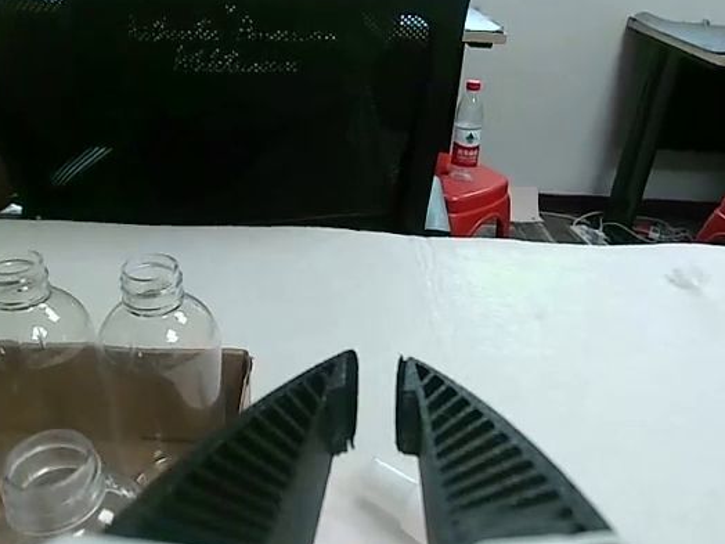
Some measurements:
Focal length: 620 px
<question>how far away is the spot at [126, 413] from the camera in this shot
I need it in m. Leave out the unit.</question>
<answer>0.228</answer>
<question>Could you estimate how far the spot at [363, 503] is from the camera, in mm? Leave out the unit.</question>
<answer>269</answer>
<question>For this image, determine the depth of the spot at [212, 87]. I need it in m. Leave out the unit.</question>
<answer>0.575</answer>
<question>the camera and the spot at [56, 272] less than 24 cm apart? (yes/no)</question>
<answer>no</answer>
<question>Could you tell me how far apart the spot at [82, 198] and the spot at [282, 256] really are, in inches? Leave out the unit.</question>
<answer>11.8</answer>
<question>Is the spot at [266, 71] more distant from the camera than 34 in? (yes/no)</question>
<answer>no</answer>
